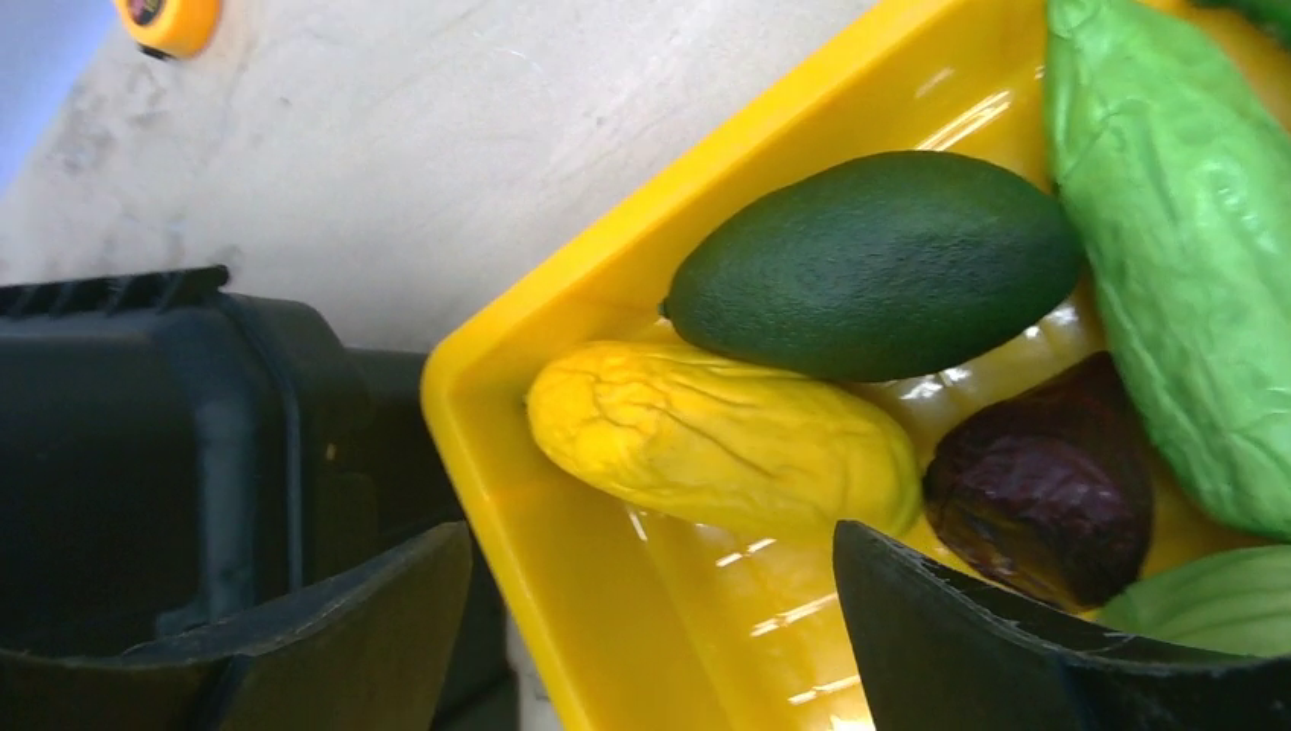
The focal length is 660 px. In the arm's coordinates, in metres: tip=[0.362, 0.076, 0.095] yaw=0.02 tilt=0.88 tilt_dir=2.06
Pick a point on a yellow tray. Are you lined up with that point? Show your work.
Yellow tray: pixel (679, 617)
Where the gripper would land if lowered vertically: (711, 510)
Offset right in the picture ≈ -0.032 m
Offset up in the picture ≈ -0.046 m
Picture right, in the arm's axes = (cos(yaw), sin(yaw)) = (cos(0.02), sin(0.02)) = (1.000, 0.020)
Picture up, in the arm's axes = (-sin(yaw), cos(yaw)) = (-0.020, 1.000)
Move = offset right · picture right + offset up · picture up = -0.032 · (1.000, 0.020) + (-0.046) · (-0.020, 1.000) = (-0.031, -0.047) m
Goal = tip + move = (0.362, 0.076) + (-0.031, -0.047) = (0.331, 0.029) m
Distance to move = √((-0.031)² + (-0.047)²) = 0.056 m
Lined up (within 0.02 m)? 0.056 ≥ 0.02, so no
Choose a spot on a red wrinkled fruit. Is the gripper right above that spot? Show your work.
Red wrinkled fruit: pixel (1037, 478)
Where the gripper would land if lowered vertically: (711, 510)
Offset right in the picture ≈ 0.076 m
Offset up in the picture ≈ 0.012 m
Picture right, in the arm's axes = (cos(yaw), sin(yaw)) = (cos(0.02), sin(0.02)) = (1.000, 0.020)
Picture up, in the arm's axes = (-sin(yaw), cos(yaw)) = (-0.020, 1.000)
Move = offset right · picture right + offset up · picture up = 0.076 · (1.000, 0.020) + 0.012 · (-0.020, 1.000) = (0.076, 0.014) m
Goal = tip + move = (0.362, 0.076) + (0.076, 0.014) = (0.438, 0.090) m
Distance to move = √(0.076² + 0.014²) = 0.077 m
Lined up (within 0.02 m)? 0.077 ≥ 0.02, so no
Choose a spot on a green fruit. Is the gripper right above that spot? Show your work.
Green fruit: pixel (885, 267)
Where the gripper would land if lowered vertically: (711, 510)
Offset right in the picture ≈ 0.047 m
Offset up in the picture ≈ 0.060 m
Picture right, in the arm's axes = (cos(yaw), sin(yaw)) = (cos(0.02), sin(0.02)) = (1.000, 0.020)
Picture up, in the arm's axes = (-sin(yaw), cos(yaw)) = (-0.020, 1.000)
Move = offset right · picture right + offset up · picture up = 0.047 · (1.000, 0.020) + 0.060 · (-0.020, 1.000) = (0.046, 0.061) m
Goal = tip + move = (0.362, 0.076) + (0.046, 0.061) = (0.408, 0.137) m
Distance to move = √(0.046² + 0.061²) = 0.076 m
Lined up (within 0.02 m)? 0.076 ≥ 0.02, so no
